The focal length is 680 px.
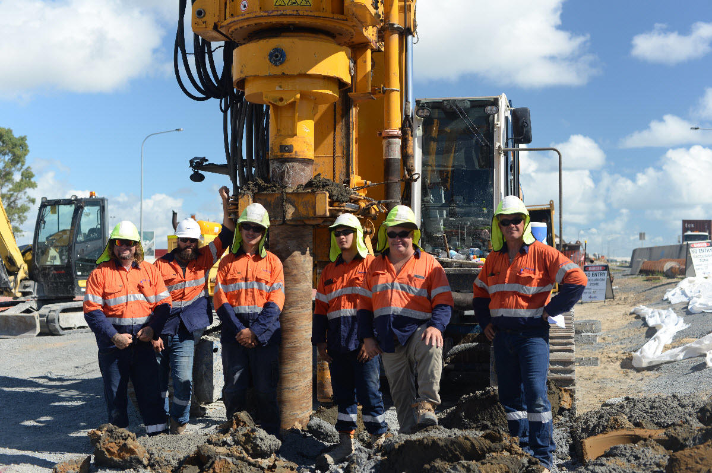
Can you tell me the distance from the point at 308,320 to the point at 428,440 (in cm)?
172

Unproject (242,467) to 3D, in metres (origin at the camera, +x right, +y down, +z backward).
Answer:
(-0.78, 1.59, -4.69)

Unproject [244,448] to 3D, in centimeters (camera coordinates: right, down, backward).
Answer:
(-81, 154, -494)

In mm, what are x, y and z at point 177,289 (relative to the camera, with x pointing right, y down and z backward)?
(-1670, 499, -6371)

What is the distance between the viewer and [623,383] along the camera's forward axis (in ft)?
30.8

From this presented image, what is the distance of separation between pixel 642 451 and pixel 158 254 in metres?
48.9

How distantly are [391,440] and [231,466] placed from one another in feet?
3.66

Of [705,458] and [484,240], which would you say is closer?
[705,458]

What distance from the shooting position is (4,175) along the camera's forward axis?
36.0 m

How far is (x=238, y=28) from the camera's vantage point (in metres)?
5.80

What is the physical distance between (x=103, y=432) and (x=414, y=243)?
2829 mm

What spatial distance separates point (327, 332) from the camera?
18.0ft

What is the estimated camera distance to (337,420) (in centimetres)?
548

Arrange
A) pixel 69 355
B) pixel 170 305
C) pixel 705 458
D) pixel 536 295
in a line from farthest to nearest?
pixel 69 355 > pixel 170 305 > pixel 536 295 > pixel 705 458

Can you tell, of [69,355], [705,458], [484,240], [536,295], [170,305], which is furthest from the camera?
[69,355]

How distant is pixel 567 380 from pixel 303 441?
2.75 meters

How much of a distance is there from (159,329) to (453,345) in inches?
124

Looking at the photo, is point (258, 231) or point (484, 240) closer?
point (258, 231)

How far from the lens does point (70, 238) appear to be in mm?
16203

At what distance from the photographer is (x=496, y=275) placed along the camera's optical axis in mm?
5117

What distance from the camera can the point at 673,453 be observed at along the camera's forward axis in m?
4.22

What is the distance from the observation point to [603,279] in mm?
20656

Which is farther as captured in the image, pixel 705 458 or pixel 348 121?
pixel 348 121
